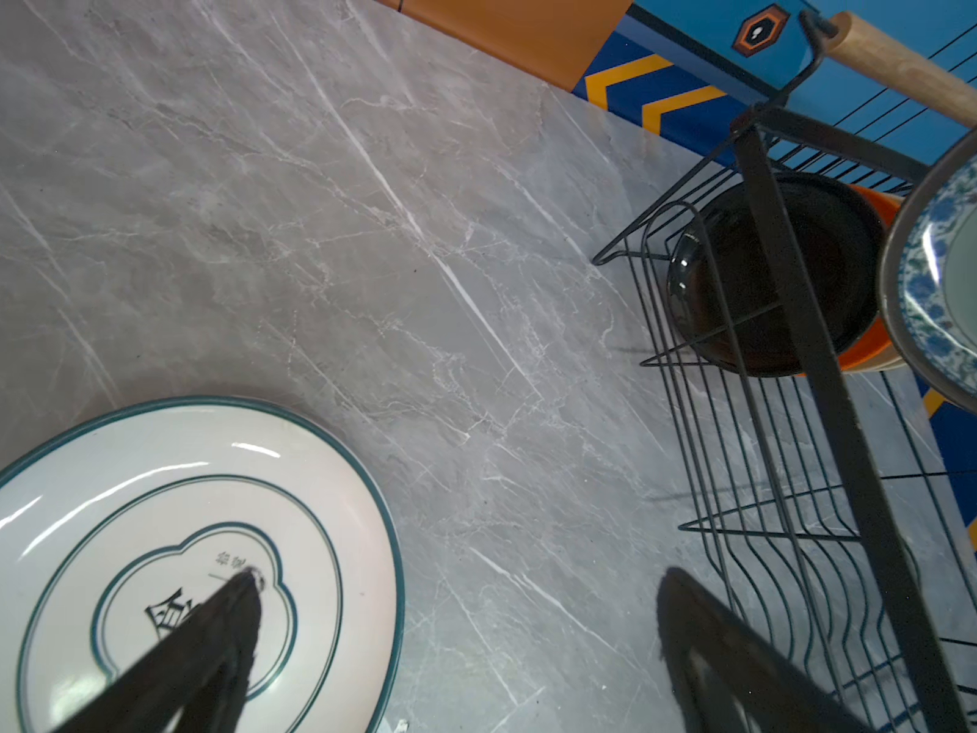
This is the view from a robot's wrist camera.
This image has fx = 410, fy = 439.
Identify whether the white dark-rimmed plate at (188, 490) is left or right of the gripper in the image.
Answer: left
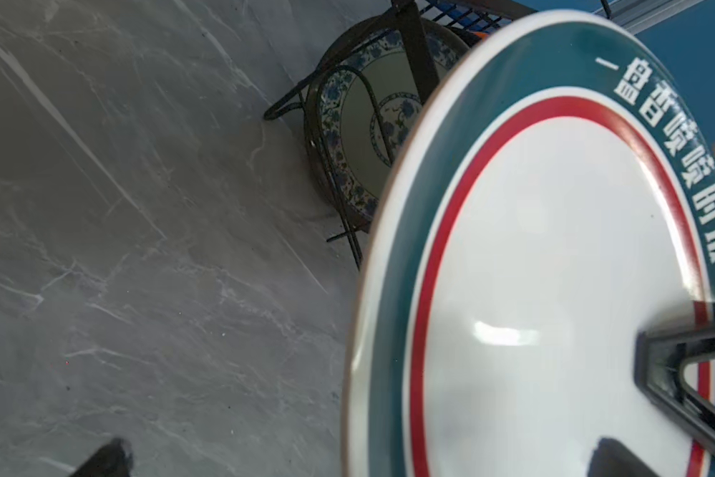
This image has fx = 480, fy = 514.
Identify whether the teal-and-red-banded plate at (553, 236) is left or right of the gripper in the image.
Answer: right
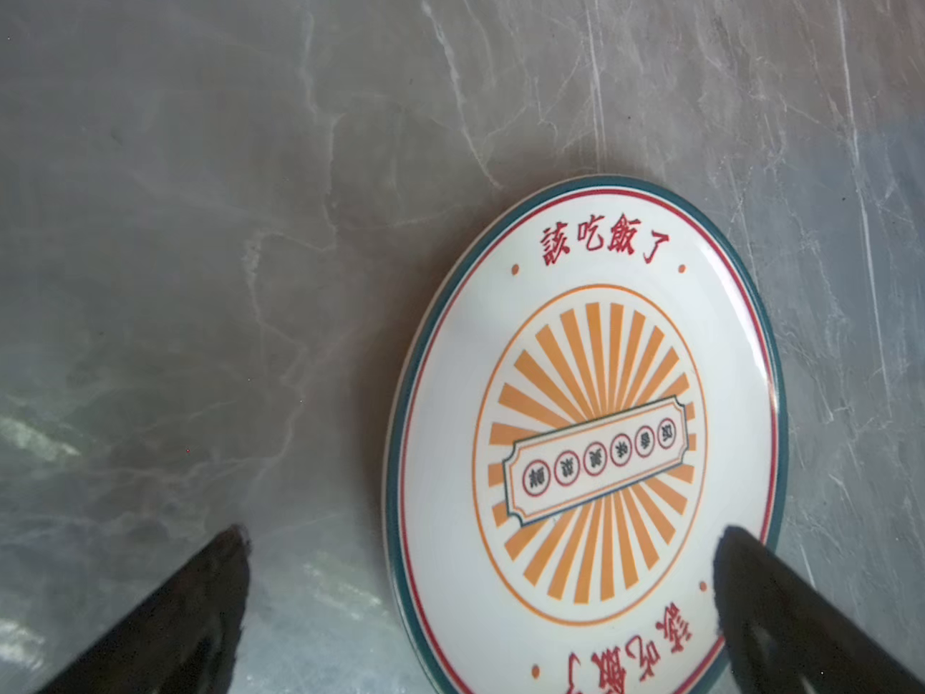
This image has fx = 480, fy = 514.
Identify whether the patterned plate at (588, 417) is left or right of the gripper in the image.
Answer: right
